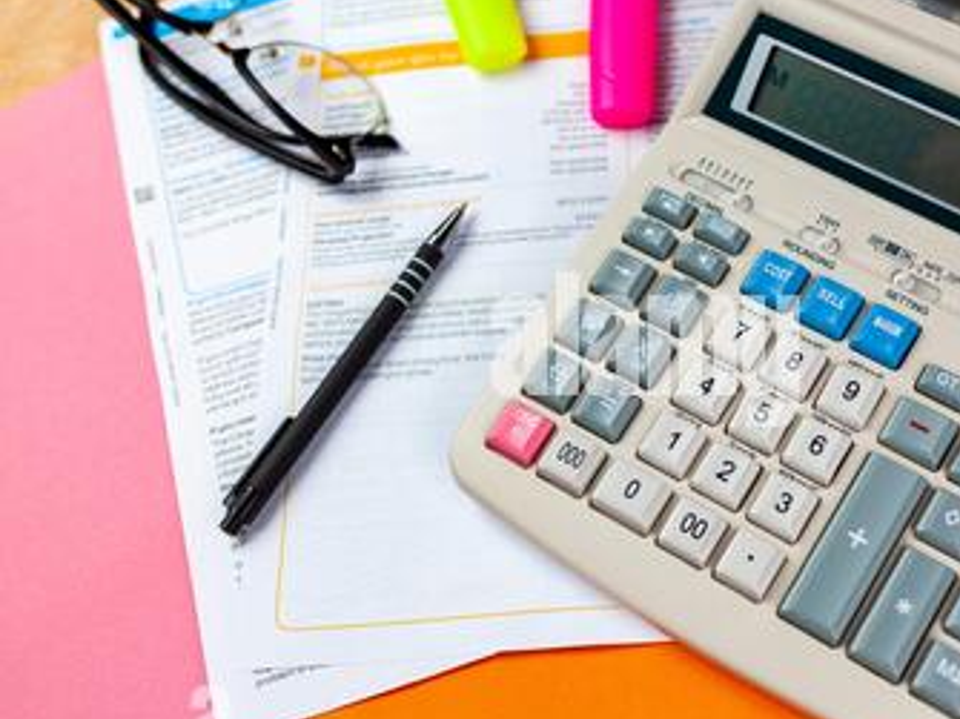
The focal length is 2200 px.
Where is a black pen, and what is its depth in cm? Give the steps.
Position in the image: (333, 385)
Endpoints: (224, 531), (465, 204)
Span in pixels = √((465 − 224)² + (531 − 204)²) = 406 px
True span ≈ 13.7 cm
Depth = focal length × true span ÷ span in pixels = 2200 × 13.7 ÷ 406 = 74.2 cm
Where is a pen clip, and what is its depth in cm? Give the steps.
Position in the image: (256, 462)
Endpoints: (224, 505), (293, 416)
Span in pixels = √((293 − 224)² + (505 − 416)²) = 113 px
True span ≈ 3.8 cm
Depth = focal length × true span ÷ span in pixels = 2200 × 3.8 ÷ 113 = 74.0 cm
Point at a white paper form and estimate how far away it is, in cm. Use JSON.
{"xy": [216, 345], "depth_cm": 77.4}
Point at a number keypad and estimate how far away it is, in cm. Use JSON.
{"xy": [806, 451], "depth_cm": 68.7}
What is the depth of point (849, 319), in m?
0.704
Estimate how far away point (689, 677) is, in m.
0.711
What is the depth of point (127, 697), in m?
0.728
